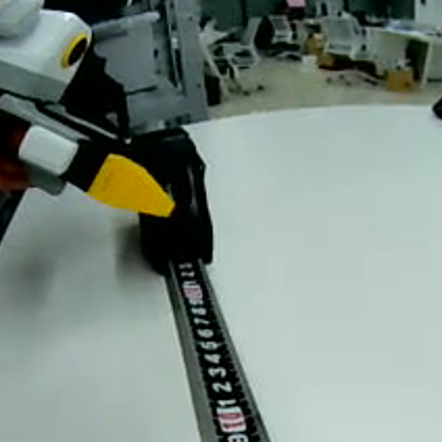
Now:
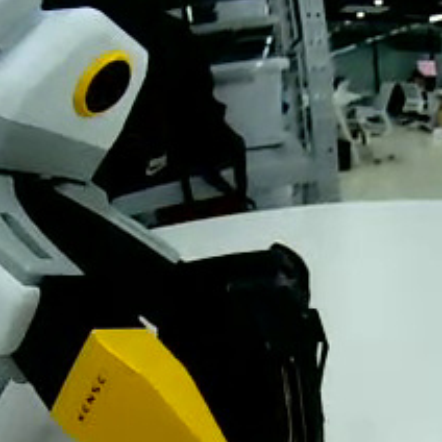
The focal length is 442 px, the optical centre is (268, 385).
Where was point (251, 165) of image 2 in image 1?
[131, 107]
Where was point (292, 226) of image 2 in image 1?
hidden
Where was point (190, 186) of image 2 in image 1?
hidden
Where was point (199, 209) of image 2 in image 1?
hidden
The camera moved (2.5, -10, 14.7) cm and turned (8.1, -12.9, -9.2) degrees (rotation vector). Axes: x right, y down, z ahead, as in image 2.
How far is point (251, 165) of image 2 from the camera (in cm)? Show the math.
Match in image 1: (131, 107)
Lens distortion: too large to triangulate
Estimated depth ≈ 102.4 cm
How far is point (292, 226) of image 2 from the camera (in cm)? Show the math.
Match in image 1: hidden, so can't triangulate
Estimated depth ≈ 44.0 cm
